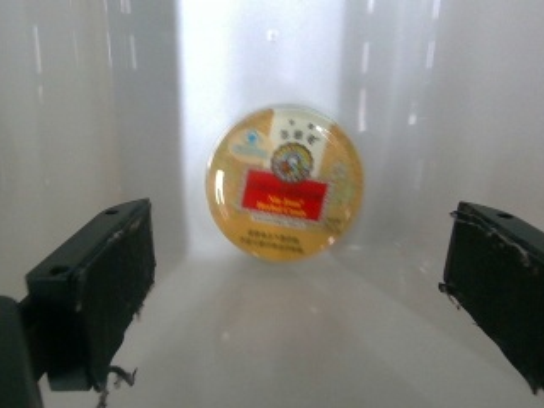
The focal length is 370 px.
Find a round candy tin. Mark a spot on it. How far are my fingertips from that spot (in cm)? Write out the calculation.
Where the fingertips would meet: pixel (292, 225), depth: about 11.2 cm
Round candy tin: pixel (284, 175), depth: about 18.3 cm
Ahead = object depth - fingertip depth = 18.3 - 11.2 = 7.1 cm
Right of the fingertips: about 0.2 cm
Down from the fingertips: about -2.0 cm
Total distance = sqrt(ahead^2 + right^2 + down^2) = sqrt(7.1^2 + 0.2^2 + (-2.0)^2) = 7.4 cm
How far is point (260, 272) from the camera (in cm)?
20.4
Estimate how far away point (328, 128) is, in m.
0.178
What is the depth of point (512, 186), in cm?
19.6
